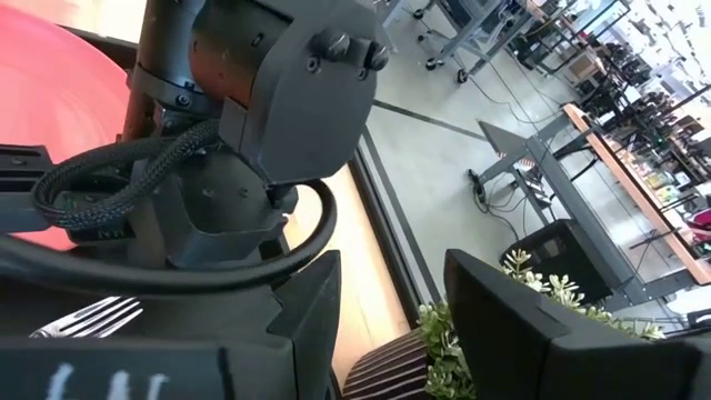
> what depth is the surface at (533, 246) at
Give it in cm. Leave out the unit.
215
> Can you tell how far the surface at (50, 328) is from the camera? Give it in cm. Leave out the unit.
23
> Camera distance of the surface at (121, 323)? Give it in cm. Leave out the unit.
26
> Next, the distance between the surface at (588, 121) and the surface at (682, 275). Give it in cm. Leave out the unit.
98
